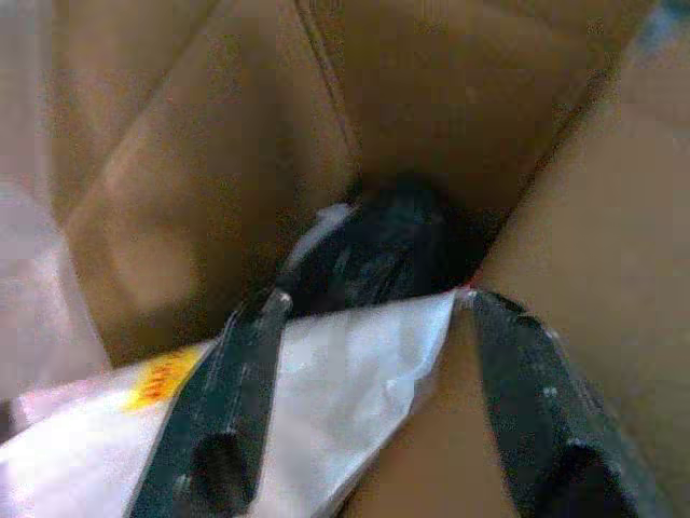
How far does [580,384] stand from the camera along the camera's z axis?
0.075 meters

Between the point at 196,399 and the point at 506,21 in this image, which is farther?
the point at 506,21

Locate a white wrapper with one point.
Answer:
(322, 399)

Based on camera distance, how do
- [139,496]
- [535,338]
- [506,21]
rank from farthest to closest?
[506,21] → [535,338] → [139,496]

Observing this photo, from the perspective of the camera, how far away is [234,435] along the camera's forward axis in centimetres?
6.8

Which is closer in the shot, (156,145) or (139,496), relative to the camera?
(139,496)

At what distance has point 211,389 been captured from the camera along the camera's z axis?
72 millimetres

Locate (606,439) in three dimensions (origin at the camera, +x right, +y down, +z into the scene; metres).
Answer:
(0.039, 0.027, 0.066)

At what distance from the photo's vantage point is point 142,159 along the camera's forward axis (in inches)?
7.87

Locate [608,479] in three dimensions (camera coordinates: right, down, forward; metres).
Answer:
(0.037, 0.031, 0.062)

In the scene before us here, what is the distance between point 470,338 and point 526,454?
3.5cm

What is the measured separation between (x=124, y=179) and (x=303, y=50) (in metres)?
0.129

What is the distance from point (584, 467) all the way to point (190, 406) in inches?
2.42

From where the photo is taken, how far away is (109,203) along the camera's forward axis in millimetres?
196

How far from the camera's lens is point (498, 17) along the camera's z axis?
173mm

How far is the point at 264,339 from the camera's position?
85 mm

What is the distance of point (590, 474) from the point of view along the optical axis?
65 mm
